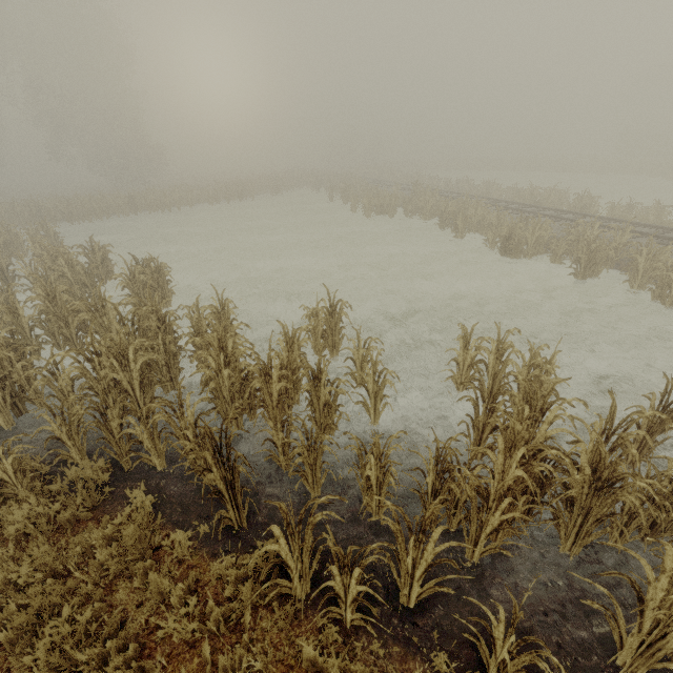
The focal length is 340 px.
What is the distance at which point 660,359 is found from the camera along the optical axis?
7781 millimetres

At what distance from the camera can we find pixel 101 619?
3.41 metres

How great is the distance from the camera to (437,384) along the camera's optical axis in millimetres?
7199

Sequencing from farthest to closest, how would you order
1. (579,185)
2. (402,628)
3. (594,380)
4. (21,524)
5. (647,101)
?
(647,101)
(579,185)
(594,380)
(21,524)
(402,628)

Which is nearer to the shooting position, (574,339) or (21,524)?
(21,524)

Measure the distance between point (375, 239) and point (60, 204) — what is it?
24232 millimetres

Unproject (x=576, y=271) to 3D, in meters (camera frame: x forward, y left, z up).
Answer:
(11.59, -8.27, 2.23)

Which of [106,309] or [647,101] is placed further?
[647,101]

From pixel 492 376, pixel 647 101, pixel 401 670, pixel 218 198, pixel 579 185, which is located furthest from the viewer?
pixel 647 101

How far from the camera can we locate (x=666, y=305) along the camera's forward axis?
31.7ft

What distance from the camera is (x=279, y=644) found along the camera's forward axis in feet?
11.2

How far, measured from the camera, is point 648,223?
14414 mm

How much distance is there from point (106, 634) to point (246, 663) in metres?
1.59

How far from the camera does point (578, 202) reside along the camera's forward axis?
19.3 metres

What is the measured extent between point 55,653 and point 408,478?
14.0 ft

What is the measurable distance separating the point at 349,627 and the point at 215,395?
12.5 ft

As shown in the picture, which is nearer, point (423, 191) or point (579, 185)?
point (423, 191)

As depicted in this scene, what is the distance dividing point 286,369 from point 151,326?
3.29 m

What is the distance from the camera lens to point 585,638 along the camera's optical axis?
133 inches

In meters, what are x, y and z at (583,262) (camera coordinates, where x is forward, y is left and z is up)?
(11.04, -8.09, 2.43)

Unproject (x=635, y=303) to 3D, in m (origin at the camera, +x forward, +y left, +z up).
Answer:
(10.55, -9.38, 1.04)

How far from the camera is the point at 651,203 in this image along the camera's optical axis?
83.5 feet
